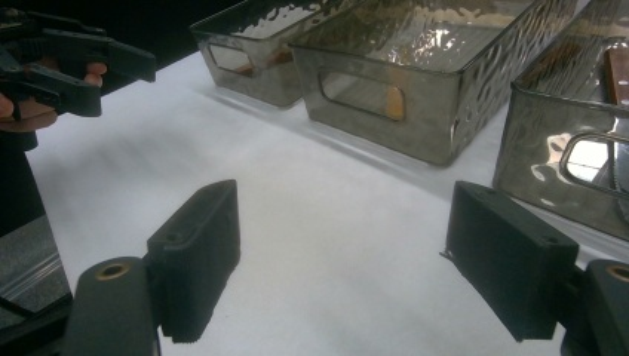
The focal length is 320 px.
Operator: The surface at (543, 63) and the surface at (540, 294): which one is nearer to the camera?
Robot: Looks like the surface at (540, 294).
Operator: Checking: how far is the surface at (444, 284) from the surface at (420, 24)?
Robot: Somewhere around 357mm.
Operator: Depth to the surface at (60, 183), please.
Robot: I'd estimate 330mm.
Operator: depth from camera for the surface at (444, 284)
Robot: Roughly 177mm from the viewpoint.
